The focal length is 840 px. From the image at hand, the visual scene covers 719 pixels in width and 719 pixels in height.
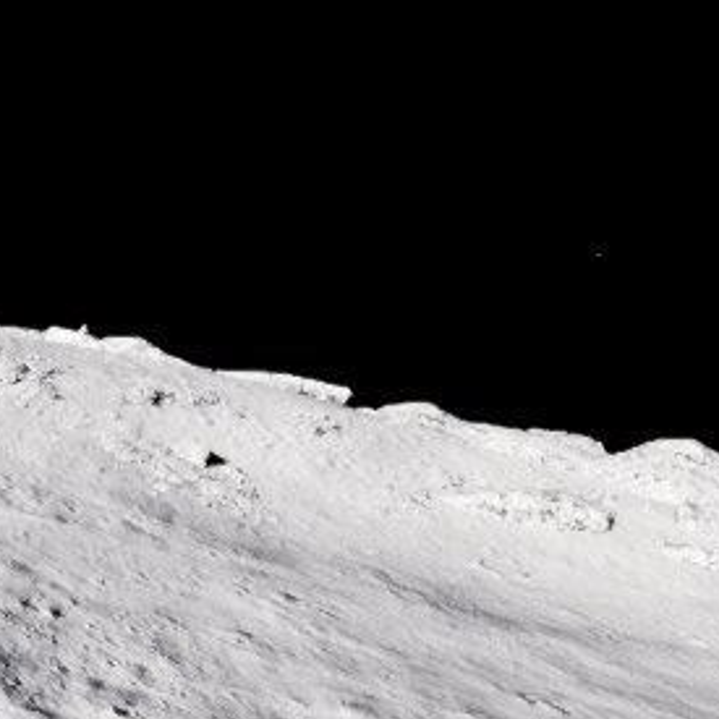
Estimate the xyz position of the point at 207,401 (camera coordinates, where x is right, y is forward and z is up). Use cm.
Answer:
(-1091, 6353, -338)

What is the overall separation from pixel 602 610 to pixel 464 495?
48.9 ft

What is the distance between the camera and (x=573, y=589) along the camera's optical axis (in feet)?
162

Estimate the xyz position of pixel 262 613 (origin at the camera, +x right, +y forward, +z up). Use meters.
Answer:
(-3.51, 31.87, -9.73)

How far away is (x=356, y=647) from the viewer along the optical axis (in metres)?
30.2

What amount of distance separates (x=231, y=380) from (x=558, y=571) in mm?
33774

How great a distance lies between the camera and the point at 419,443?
69414mm

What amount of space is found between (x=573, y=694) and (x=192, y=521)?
2272 cm

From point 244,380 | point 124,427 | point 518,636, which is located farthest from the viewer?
point 244,380

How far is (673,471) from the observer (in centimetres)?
7112

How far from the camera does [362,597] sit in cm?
3798

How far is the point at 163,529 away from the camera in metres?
41.7

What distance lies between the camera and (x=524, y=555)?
175 feet

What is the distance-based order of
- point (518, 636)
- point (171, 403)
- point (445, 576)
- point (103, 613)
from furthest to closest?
point (171, 403) → point (445, 576) → point (518, 636) → point (103, 613)

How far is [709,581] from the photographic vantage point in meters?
53.2

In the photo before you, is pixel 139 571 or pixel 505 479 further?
pixel 505 479

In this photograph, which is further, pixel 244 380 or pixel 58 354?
pixel 244 380

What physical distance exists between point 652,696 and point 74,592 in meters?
22.2

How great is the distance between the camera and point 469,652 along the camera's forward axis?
32.5 metres

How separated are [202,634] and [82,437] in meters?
26.5

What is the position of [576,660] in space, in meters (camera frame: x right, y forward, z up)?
(9.64, 35.48, -13.33)

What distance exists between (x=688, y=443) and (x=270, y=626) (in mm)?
56139
